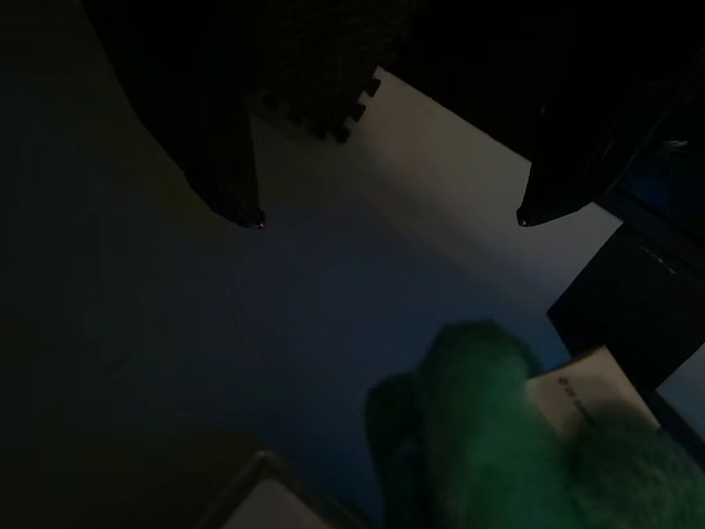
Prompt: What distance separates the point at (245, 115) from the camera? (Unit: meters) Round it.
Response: 0.08 m

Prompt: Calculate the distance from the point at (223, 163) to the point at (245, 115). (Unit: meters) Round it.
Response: 0.01 m

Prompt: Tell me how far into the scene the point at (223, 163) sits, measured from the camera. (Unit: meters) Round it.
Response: 0.08 m

